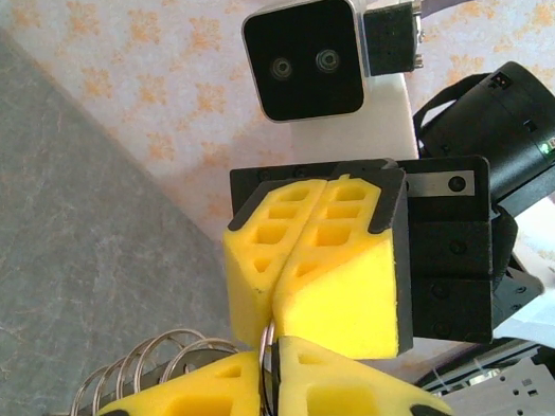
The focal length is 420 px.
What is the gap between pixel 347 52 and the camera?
0.474 feet

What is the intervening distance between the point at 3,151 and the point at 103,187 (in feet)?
0.436

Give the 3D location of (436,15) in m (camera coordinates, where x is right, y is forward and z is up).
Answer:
(0.214, 0.562, 0.260)

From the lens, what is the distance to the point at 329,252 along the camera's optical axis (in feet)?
0.345

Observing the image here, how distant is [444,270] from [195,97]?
0.566 metres

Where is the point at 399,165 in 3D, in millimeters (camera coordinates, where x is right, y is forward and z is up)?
(48, 167, 17)

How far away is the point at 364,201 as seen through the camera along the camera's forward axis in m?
0.125

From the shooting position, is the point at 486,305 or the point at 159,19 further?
the point at 159,19

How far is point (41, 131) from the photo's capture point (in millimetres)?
546

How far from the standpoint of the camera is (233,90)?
639 mm

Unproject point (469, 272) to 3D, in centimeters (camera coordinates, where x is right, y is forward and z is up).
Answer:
(7.0, 15.3, -2.3)

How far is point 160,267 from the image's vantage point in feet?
1.896

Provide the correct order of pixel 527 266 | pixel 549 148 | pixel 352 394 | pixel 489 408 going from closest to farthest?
1. pixel 352 394
2. pixel 549 148
3. pixel 527 266
4. pixel 489 408

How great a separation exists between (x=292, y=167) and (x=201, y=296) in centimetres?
48.2

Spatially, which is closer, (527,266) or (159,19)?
(527,266)

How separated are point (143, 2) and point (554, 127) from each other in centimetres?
57.5

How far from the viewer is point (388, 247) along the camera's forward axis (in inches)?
4.15

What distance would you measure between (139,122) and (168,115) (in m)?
0.054

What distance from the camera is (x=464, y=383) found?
2.362 feet

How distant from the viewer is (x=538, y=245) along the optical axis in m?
0.699

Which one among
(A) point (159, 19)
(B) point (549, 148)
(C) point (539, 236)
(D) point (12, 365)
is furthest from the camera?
(C) point (539, 236)

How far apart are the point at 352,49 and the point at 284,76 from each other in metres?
0.027

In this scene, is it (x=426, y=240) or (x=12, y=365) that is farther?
(x=12, y=365)
